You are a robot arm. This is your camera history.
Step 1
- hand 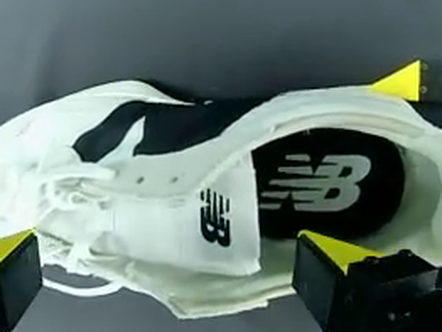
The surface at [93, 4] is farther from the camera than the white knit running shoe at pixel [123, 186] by 0.08 m.
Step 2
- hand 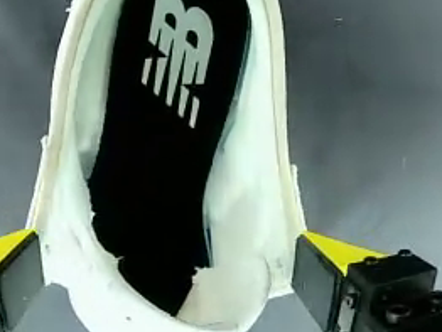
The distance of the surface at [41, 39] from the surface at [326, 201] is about 0.21 m.
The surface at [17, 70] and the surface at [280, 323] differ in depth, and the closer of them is the surface at [17, 70].
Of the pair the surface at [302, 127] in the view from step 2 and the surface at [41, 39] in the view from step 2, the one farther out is the surface at [302, 127] in the view from step 2.
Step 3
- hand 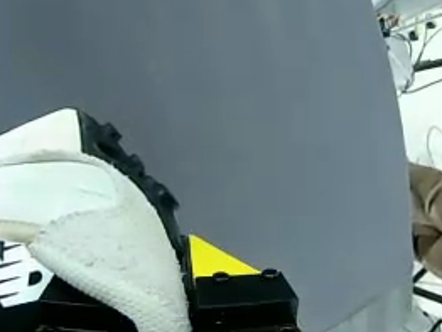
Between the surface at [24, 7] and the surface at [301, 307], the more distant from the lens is the surface at [301, 307].
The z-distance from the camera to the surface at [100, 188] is 0.09 m.
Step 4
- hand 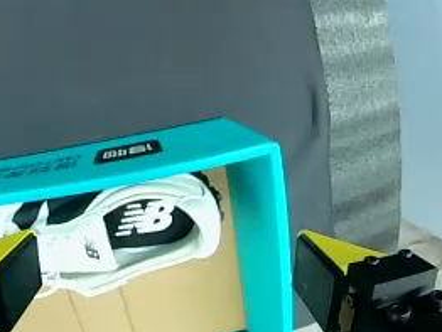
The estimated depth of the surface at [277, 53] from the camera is 0.38 m.
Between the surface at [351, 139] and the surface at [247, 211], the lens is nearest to the surface at [247, 211].
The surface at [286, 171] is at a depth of 0.42 m.
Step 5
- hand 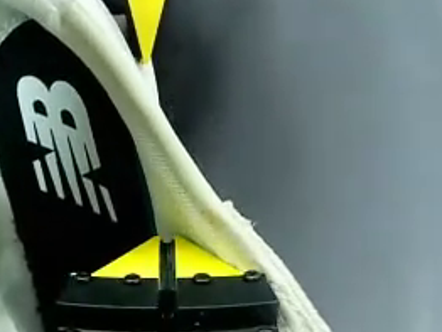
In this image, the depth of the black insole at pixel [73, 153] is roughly 0.12 m.
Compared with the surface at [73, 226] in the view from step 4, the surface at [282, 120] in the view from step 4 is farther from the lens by 0.13 m.
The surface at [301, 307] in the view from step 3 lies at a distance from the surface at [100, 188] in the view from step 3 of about 0.49 m.
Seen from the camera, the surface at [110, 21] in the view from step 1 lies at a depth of 0.21 m.
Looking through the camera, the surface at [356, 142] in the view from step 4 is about 0.44 m away.
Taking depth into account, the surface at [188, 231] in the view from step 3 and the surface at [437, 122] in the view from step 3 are 1.83 m apart.
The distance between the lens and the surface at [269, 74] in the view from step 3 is 0.45 m.
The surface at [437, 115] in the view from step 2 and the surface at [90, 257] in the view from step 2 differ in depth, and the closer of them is the surface at [90, 257] in the view from step 2.
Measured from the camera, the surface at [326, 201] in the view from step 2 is 0.24 m away.
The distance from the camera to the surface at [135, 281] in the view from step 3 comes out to 0.08 m.
